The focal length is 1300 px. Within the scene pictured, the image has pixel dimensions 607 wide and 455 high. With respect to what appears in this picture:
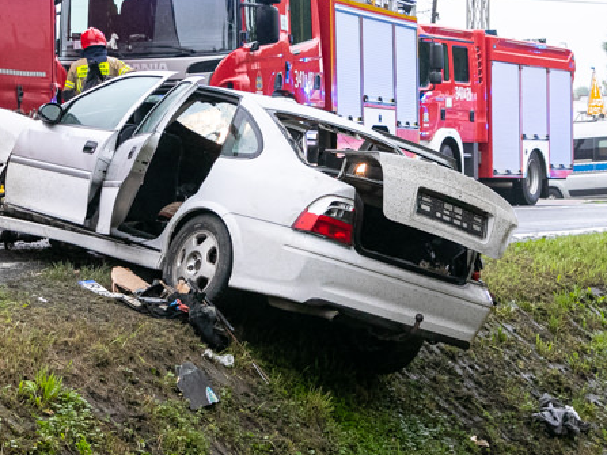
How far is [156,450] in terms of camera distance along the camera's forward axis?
6.13m

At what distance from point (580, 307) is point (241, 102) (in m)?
4.68

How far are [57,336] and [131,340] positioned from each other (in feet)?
1.41

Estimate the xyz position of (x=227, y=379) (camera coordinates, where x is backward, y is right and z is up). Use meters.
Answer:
(-7.15, -0.42, -0.83)

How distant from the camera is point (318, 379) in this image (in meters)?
7.80

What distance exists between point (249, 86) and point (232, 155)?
265 inches

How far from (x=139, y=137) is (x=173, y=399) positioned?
7.91ft

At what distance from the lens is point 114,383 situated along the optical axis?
21.2 feet

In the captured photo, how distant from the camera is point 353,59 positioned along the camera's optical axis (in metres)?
18.8

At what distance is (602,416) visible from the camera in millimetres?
9966

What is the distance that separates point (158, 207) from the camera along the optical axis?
8.95 meters

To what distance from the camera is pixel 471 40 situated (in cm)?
2605

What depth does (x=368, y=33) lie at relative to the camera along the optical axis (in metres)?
19.3

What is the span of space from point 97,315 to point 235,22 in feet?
25.6

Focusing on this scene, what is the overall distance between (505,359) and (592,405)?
2.50 ft

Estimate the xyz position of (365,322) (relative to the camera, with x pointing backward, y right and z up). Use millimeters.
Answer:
(-7297, 349, -531)

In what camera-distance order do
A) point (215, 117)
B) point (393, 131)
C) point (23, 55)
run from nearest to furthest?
1. point (215, 117)
2. point (23, 55)
3. point (393, 131)

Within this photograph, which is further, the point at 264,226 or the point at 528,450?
the point at 528,450

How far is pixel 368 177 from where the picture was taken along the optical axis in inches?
284

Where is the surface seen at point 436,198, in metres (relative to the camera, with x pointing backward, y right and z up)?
(-7.14, 0.73, 0.16)

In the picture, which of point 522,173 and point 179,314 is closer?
point 179,314

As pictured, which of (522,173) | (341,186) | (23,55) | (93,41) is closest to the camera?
(341,186)

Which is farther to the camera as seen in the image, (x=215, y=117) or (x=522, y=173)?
(x=522, y=173)
